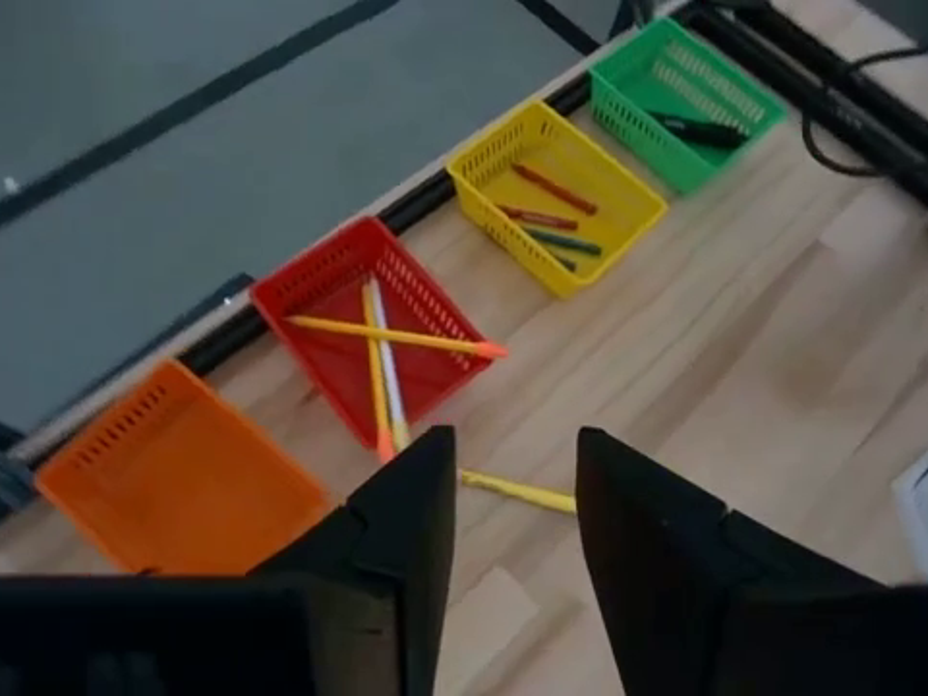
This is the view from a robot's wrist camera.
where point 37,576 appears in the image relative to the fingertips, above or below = Below.
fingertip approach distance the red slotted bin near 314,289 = 0.379 meters.
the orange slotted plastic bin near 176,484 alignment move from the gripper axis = 0.217 meters left, then 0.184 meters down.
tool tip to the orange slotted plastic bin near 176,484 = 0.405 meters.
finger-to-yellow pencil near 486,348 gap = 0.326 meters.
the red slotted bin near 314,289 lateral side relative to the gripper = Left.
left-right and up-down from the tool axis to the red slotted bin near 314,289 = 0.130 meters left, then 0.064 meters down.
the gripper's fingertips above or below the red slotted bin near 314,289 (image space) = Below.
